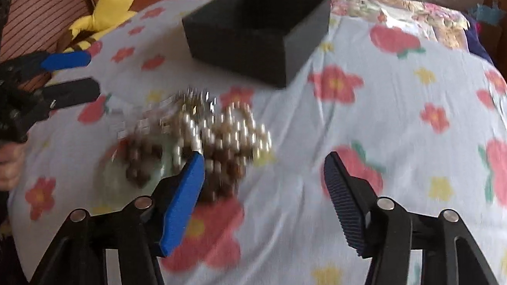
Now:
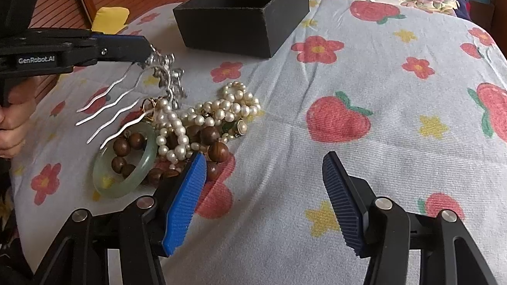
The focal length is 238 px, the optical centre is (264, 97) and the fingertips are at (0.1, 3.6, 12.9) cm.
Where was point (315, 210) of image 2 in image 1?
[321, 269]
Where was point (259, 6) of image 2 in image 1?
[280, 34]
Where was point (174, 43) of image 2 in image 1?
[179, 49]
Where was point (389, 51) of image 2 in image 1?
[408, 94]
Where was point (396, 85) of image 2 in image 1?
[412, 138]
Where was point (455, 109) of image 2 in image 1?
[464, 170]
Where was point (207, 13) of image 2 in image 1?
[220, 32]
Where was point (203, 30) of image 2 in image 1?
[214, 47]
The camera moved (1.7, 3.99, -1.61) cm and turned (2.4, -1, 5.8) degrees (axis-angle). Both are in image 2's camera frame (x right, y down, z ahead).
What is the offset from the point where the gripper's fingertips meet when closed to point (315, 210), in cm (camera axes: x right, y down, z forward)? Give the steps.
Same point in image 1: (321, 269)
Lens distortion: too large to triangulate
Depth: about 12.2 cm
Right of the camera: about 2.9 cm
Down from the camera: about 6.5 cm
Offset = (right, down, depth) - fingertips = (2.9, 6.5, 12.2) - (0.1, 3.6, 12.9) = (2.8, 2.9, -0.7) cm
Between the fingers? no
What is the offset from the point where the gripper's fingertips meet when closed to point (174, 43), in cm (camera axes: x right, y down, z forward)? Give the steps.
Same point in image 1: (179, 49)
Lens distortion: too large to triangulate
Depth: about 32.0 cm
Right of the camera: about -13.0 cm
Down from the camera: about -7.8 cm
Offset = (right, down, depth) - fingertips = (-13.0, -7.8, 32.0) - (0.1, 3.6, 12.9) = (-13.1, -11.4, 19.1) cm
Between the fingers? no
